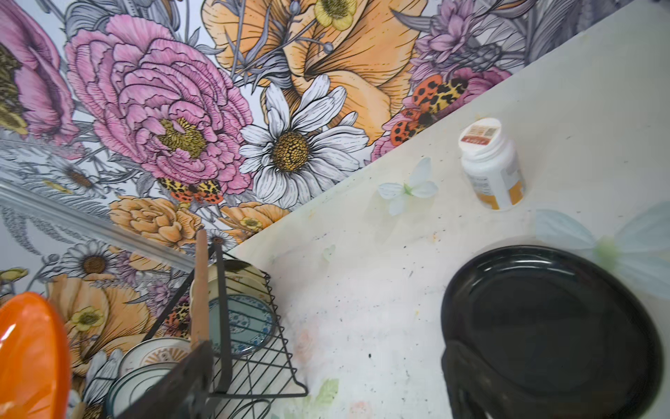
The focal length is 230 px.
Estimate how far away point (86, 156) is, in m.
0.54
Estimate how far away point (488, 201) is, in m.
0.28
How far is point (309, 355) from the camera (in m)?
0.39
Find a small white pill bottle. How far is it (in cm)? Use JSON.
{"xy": [489, 160], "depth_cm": 23.8}
